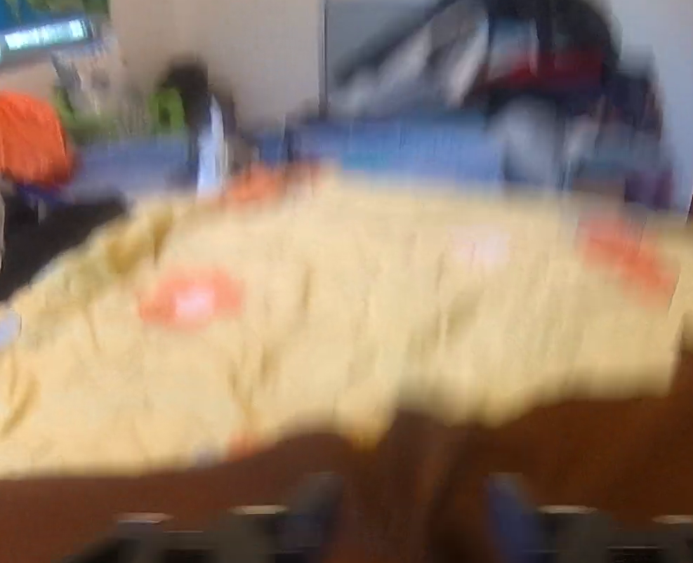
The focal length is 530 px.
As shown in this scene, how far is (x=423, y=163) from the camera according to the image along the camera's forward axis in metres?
0.891

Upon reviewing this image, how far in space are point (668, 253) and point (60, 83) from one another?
2360mm

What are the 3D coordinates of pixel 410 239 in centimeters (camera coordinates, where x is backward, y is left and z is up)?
(-48.9, -5.8, 3.9)

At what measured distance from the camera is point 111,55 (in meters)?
2.134

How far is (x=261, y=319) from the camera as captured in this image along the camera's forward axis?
1.211ft

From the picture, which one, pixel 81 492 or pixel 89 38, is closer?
pixel 81 492

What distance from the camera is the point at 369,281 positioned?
1.358 feet

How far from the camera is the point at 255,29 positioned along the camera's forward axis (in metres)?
2.512

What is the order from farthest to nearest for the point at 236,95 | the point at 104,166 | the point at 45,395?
the point at 236,95 > the point at 104,166 > the point at 45,395

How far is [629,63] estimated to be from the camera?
1814mm

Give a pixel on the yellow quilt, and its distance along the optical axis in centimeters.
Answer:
[351, 327], 35.2 centimeters

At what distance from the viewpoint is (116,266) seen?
0.463m

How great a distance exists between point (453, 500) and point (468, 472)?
1.9 cm

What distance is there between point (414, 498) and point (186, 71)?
2.828 metres

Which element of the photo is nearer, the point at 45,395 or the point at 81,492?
the point at 81,492

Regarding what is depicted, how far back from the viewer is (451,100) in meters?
1.729

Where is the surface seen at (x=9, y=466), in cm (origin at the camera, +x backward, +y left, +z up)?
(-24.1, 19.3, -9.2)

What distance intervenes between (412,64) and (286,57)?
1.055m
